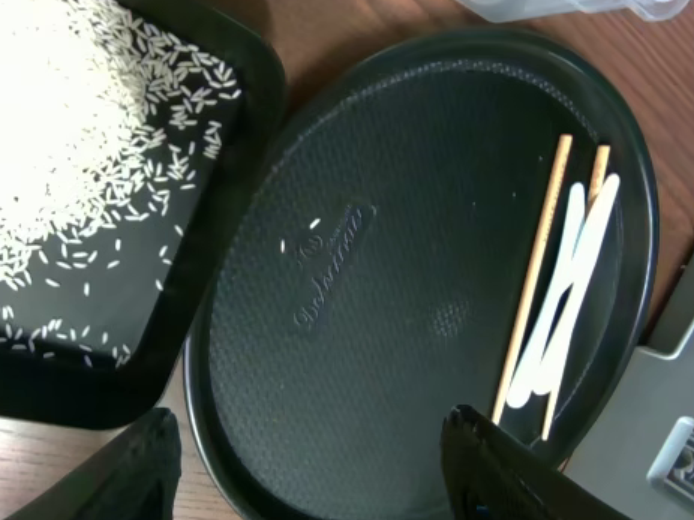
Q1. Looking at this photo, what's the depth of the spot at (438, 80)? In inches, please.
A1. ~11.1 inches

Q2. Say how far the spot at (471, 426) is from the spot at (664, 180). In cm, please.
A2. ~40.3 centimetres

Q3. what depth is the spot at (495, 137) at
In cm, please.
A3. ~31.3 centimetres

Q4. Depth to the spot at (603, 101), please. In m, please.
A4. ~0.331 metres

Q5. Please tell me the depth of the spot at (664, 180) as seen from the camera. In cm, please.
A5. ~40.3 centimetres

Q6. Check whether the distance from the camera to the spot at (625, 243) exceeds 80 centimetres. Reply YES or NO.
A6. NO

